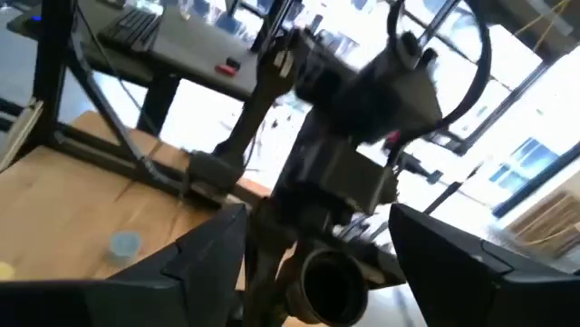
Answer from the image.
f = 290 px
- How much reach is still needed along the approach axis to get level with the held holder @ (323, 286) in m? A rough figure will do.
- 0.07 m
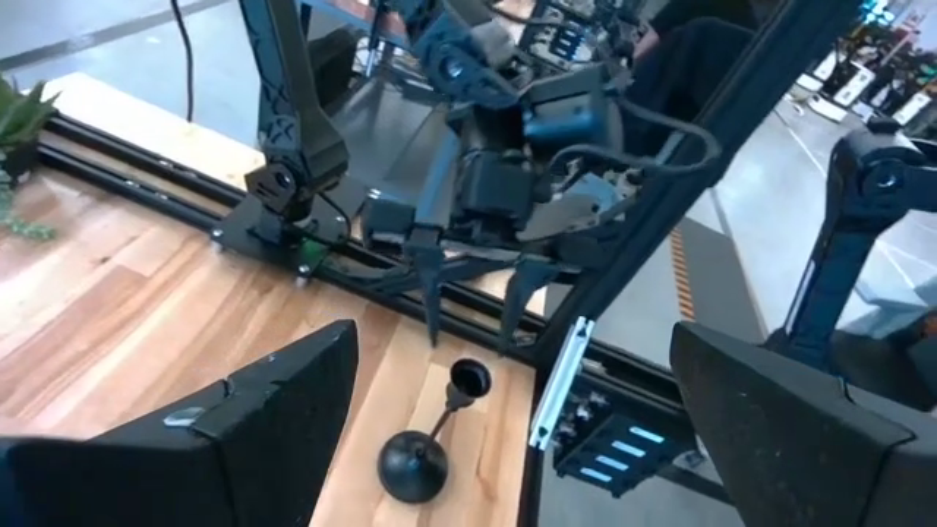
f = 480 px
- How much reach is still needed along the approach axis to get level with the holder @ (413, 464) in m? A rough figure will do.
- 0.25 m
